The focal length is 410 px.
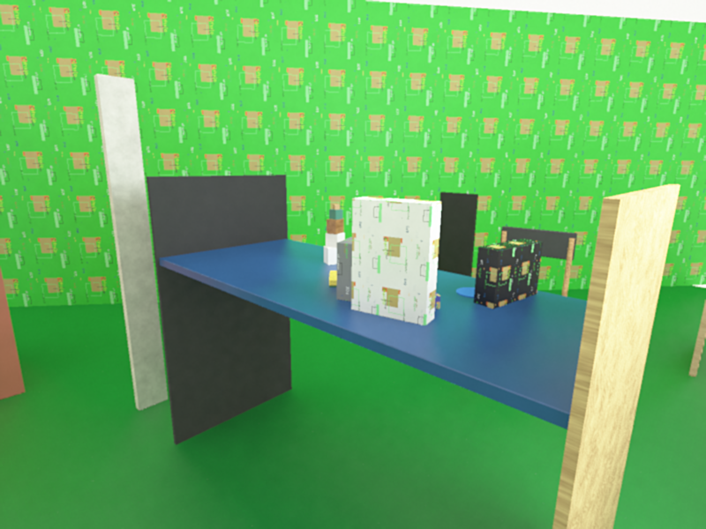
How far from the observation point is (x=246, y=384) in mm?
2053

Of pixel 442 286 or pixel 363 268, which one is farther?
pixel 442 286

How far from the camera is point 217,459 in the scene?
5.701 feet

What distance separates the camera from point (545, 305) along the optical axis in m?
1.13

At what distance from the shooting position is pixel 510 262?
3.618 feet

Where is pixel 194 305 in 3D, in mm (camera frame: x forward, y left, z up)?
(1776, 681, -176)

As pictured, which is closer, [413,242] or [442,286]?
[413,242]

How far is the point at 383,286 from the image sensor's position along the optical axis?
3.334ft

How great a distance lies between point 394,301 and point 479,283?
26.9cm

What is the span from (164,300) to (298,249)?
1.912 ft

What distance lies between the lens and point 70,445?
1813 mm

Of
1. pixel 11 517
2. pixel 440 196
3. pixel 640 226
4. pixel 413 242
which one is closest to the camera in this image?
pixel 640 226

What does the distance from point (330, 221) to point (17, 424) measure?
5.950 ft

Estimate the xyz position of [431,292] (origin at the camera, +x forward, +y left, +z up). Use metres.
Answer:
(0.985, -0.188, -0.066)

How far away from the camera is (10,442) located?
6.009 feet

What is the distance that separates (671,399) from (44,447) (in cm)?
308.8

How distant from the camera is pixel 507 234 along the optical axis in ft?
8.40
